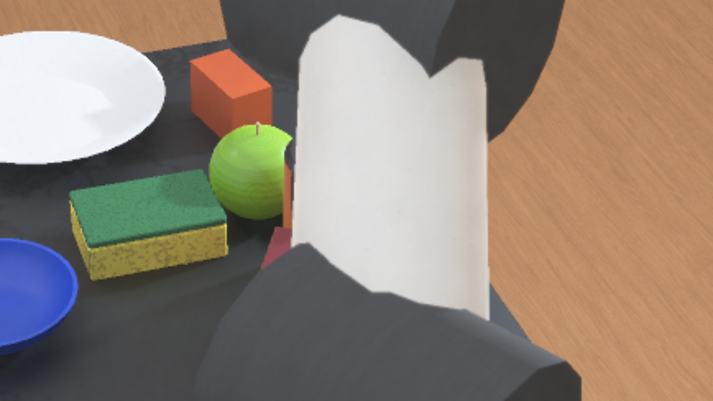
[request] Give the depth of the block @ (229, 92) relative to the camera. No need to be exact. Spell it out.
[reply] one hundred thirty-three centimetres
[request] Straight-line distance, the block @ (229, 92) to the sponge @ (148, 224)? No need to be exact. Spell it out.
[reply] sixteen centimetres
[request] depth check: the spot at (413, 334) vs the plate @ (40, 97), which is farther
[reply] the plate @ (40, 97)
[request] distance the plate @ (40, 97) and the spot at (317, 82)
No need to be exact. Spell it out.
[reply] eighty-two centimetres
